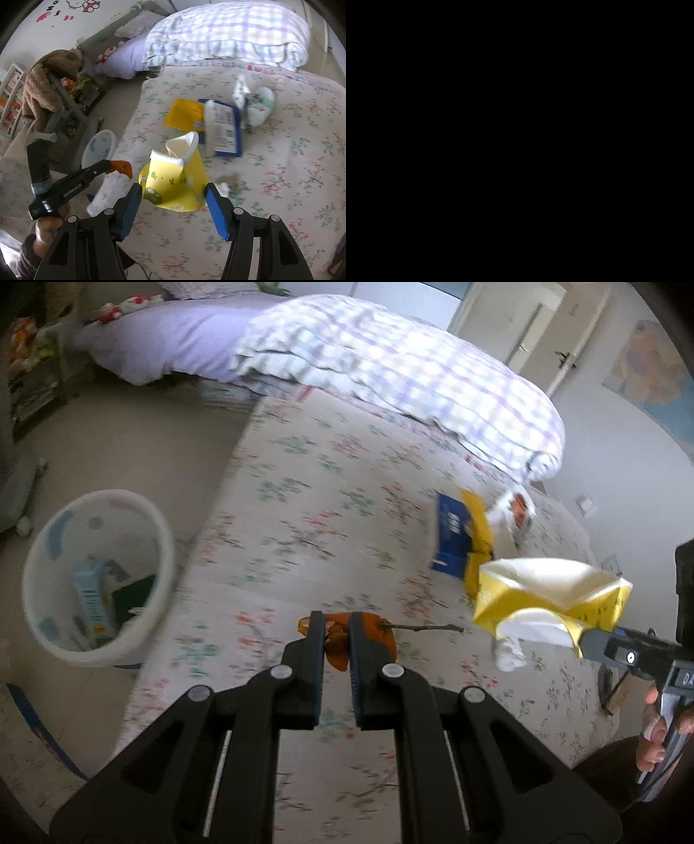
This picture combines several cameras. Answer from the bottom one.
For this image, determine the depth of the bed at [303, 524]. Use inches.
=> Its depth is about 9.7 in.
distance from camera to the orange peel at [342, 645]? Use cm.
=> I'd estimate 11.7 cm.
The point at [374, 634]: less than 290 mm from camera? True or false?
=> True.
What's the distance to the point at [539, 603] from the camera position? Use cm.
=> That's 14.9 cm.
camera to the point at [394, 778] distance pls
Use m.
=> Looks like 0.145 m.
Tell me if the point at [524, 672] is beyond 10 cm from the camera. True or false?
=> True.
